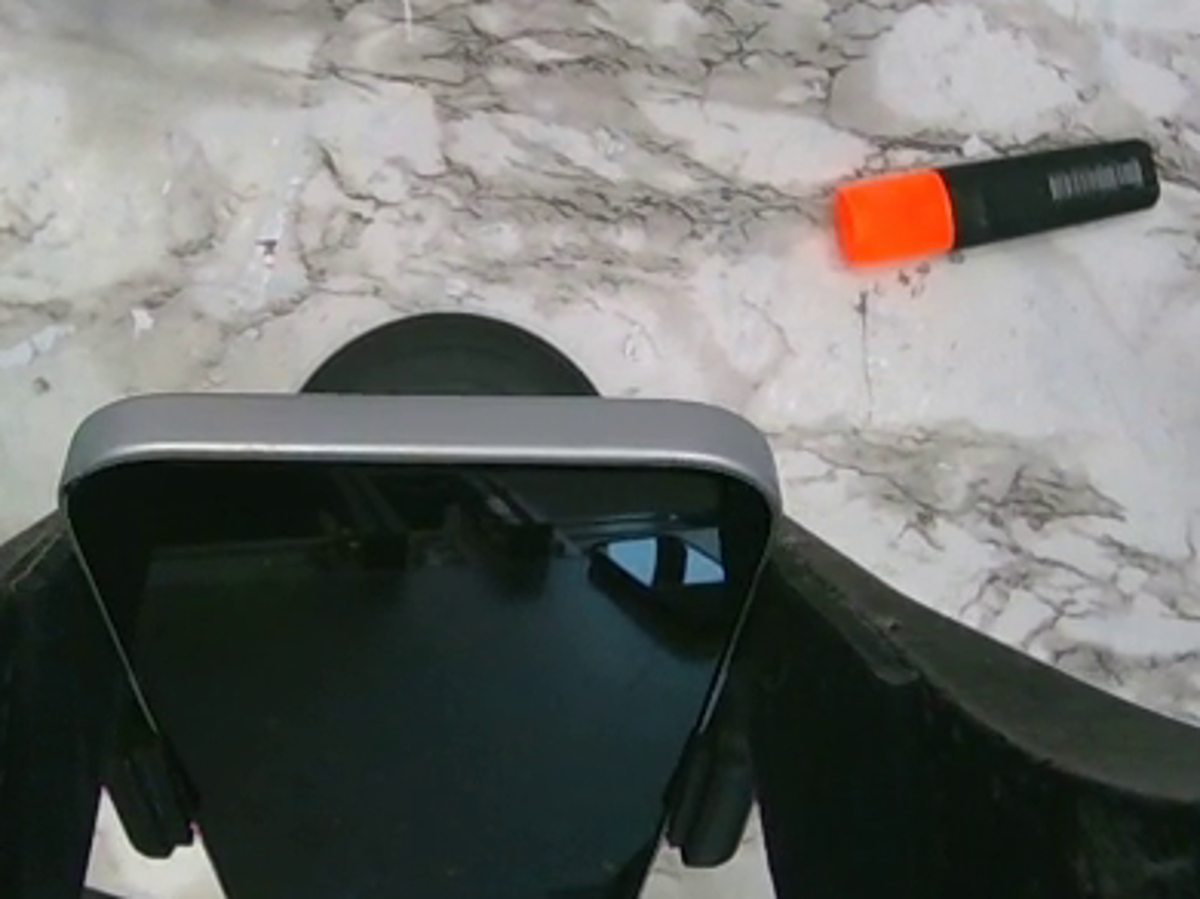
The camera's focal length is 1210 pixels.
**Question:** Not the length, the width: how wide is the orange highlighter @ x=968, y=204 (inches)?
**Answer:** 1.0 inches

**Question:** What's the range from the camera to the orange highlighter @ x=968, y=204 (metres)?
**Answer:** 0.380 metres

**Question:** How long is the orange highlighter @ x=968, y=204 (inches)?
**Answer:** 4.2 inches

